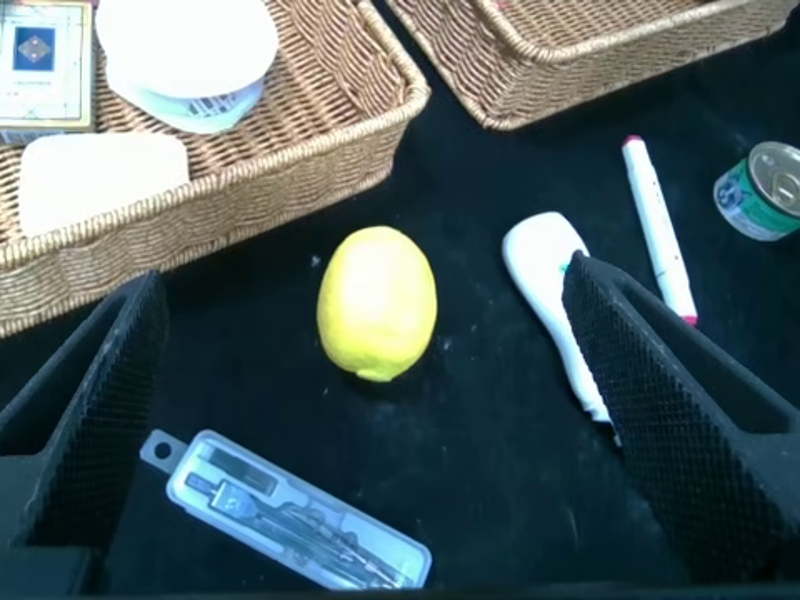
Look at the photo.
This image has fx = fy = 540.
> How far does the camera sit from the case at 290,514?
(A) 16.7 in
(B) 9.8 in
B
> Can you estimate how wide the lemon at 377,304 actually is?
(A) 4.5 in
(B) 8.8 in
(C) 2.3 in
C
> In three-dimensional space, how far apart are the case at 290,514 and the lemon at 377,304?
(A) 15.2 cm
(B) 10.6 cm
B
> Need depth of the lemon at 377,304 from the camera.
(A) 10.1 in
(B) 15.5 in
A
